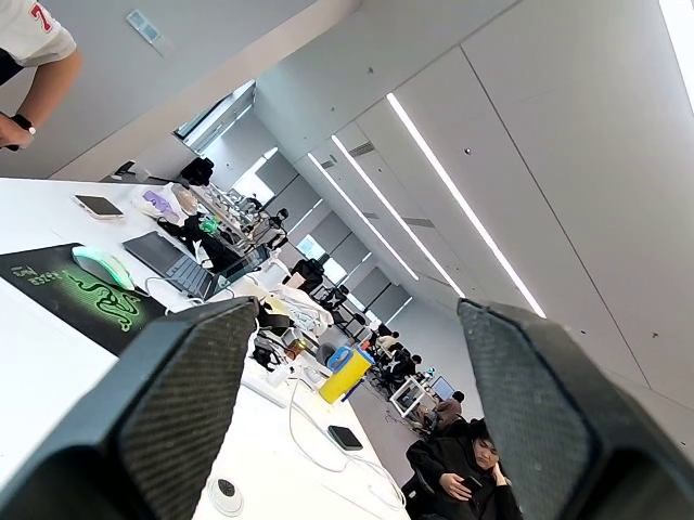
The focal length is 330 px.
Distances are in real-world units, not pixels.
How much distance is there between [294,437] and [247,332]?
2.367ft

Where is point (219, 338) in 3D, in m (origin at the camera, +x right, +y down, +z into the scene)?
(-0.031, 0.013, 0.076)

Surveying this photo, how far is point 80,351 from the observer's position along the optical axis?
1.475 ft

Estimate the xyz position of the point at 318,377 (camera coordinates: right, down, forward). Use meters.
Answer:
(-0.129, 0.337, 1.180)

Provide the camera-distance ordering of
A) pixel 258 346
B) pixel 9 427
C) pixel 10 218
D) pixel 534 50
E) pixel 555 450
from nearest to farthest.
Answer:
pixel 555 450
pixel 9 427
pixel 10 218
pixel 258 346
pixel 534 50

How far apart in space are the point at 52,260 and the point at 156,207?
0.808 metres

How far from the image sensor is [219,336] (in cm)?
7.6

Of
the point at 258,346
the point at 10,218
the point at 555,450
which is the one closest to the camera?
the point at 555,450

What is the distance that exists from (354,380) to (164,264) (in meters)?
0.684

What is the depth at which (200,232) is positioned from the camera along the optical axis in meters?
1.304

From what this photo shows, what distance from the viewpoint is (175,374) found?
60 mm

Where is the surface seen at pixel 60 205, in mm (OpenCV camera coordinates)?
(-678, -183, 756)

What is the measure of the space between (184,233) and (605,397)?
4.768 feet

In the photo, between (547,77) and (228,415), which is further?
(547,77)

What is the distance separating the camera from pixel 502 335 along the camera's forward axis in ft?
0.241

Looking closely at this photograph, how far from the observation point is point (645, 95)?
68.59 inches

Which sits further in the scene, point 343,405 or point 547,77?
point 547,77

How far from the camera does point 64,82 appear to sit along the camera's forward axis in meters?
1.012

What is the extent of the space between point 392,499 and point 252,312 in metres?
0.943

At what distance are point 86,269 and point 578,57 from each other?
2.494 m

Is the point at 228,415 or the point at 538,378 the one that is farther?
the point at 228,415

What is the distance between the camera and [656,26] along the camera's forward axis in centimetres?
148.1

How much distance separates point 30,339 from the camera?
0.399 m
